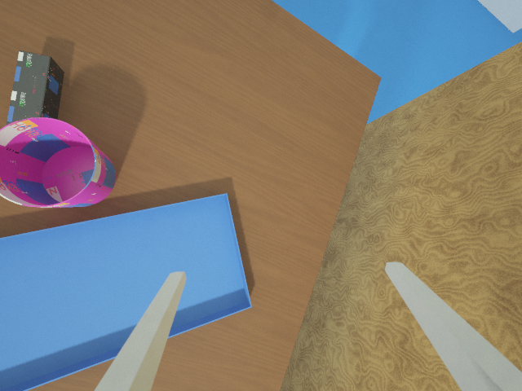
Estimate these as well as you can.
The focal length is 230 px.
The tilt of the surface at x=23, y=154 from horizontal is 87 degrees.
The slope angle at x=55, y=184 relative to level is 0 degrees.
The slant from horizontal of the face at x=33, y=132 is 87 degrees.
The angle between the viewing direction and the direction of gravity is 18 degrees.
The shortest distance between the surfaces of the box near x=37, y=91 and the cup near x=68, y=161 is 1.4 cm.
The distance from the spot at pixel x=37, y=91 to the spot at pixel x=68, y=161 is 8.9 cm.
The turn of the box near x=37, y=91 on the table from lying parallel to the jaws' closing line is 85 degrees.
